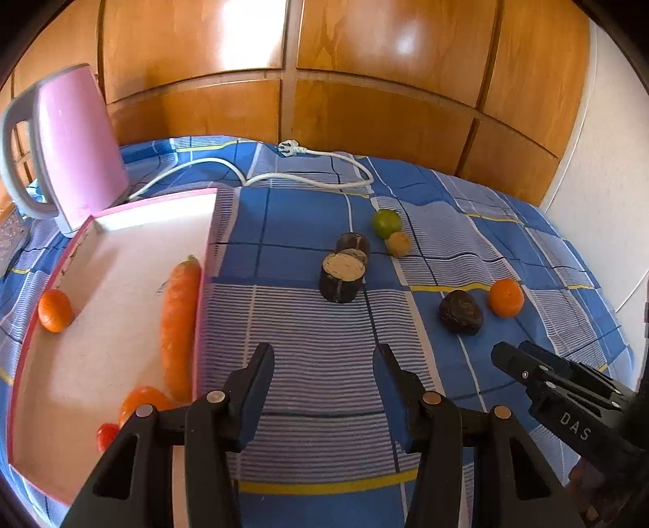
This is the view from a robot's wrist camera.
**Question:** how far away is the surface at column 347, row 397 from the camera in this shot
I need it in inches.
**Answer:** About 5.6 inches from the camera.

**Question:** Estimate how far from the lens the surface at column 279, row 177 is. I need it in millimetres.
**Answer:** 272 millimetres, roughly.

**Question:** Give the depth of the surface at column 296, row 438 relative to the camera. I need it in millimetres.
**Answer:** It's roughly 122 millimetres from the lens.

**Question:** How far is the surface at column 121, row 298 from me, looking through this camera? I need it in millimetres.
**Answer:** About 163 millimetres.

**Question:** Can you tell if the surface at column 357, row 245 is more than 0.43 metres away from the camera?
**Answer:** No

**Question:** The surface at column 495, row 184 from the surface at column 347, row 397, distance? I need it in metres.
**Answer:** Around 0.620 metres.

